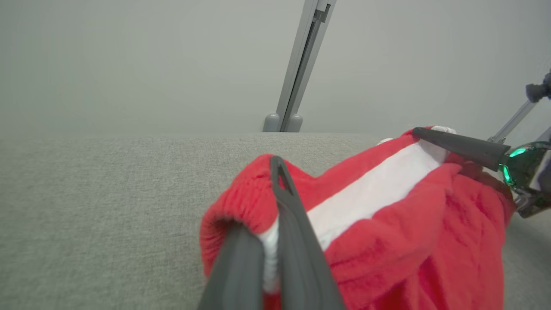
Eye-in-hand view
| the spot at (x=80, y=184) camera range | 14.7 cm |
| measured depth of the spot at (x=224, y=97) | 49.0 cm |
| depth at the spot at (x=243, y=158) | 20.8 cm |
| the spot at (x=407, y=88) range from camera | 63.3 cm |
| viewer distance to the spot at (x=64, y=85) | 37.9 cm |
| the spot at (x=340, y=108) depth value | 61.1 cm |
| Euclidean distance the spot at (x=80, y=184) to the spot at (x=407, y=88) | 75.9 cm |
